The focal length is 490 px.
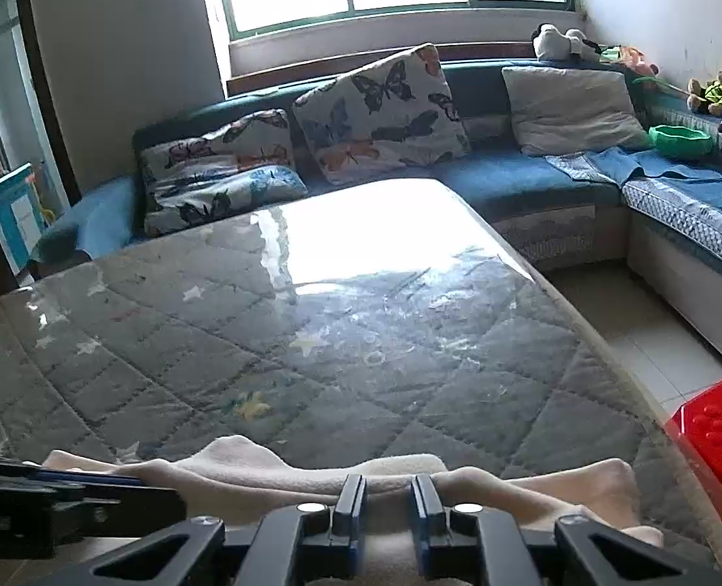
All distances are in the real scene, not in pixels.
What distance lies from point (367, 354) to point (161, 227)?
5.044 ft

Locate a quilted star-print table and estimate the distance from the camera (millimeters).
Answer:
[282,335], 303 millimeters

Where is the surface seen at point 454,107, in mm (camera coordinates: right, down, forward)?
(369, -769, 1858)

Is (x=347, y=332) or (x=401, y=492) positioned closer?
(x=401, y=492)

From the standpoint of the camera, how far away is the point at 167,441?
23.3cm

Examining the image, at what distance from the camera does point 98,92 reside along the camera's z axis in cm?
178.2

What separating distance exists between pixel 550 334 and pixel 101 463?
25.1cm

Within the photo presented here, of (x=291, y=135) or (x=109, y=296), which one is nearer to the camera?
(x=109, y=296)

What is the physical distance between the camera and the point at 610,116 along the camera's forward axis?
1.77 metres

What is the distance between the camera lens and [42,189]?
343.8 cm

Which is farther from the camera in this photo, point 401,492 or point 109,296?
point 109,296

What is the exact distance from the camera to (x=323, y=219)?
1.559 feet

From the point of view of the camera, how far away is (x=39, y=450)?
0.24 metres

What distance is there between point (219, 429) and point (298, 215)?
0.31m

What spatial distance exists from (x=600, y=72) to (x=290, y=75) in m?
1.42

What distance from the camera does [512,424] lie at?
8.08 inches

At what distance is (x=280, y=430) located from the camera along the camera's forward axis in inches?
8.97

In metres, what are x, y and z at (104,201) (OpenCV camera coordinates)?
(-0.875, -0.342, 1.480)
